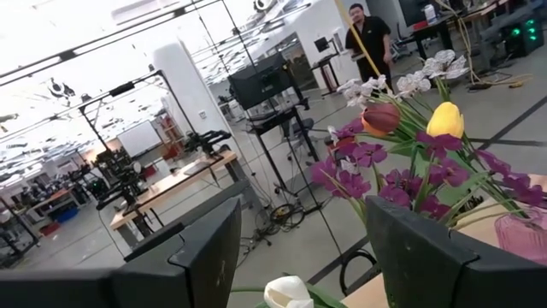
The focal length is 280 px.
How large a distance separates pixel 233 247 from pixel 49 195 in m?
5.63

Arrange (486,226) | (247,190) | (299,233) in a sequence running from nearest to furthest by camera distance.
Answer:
(486,226), (299,233), (247,190)

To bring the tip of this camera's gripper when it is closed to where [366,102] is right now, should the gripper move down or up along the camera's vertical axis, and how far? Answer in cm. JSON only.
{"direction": "up", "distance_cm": 9.5}

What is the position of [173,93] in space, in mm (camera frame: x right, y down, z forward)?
(-1169, -719, 3144)

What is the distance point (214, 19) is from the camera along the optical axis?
3703 mm

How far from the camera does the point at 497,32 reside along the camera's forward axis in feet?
13.00

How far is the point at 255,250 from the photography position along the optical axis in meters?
2.51

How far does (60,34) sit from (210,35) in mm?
1823

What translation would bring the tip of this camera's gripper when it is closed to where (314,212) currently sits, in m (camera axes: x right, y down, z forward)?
(0.356, 0.512, 2.531)

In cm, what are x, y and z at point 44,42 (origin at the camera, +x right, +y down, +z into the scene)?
(-280.6, -139.0, 332.7)

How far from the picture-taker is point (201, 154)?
10.076 feet

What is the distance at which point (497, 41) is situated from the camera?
4.05m

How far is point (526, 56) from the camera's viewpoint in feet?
12.33

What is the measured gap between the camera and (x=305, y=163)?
3551 mm

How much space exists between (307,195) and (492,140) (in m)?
1.78

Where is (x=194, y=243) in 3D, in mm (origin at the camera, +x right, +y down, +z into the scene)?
(-20, 21, 68)

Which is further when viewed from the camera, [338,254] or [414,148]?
[338,254]

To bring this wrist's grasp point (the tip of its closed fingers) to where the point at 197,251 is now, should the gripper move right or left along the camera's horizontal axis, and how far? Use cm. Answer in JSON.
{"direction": "left", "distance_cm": 2.8}

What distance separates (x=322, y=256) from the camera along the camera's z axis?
203.8 cm

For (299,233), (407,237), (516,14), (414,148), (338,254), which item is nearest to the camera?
(407,237)

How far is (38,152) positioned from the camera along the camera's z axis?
381.6 cm

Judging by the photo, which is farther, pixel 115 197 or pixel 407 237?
pixel 115 197

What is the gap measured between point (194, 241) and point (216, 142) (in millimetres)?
2999

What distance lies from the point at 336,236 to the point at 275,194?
128.3 cm

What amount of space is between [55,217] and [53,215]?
0.05 metres

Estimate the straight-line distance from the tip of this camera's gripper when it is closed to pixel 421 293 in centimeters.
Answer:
5.0

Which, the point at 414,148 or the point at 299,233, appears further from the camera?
the point at 299,233
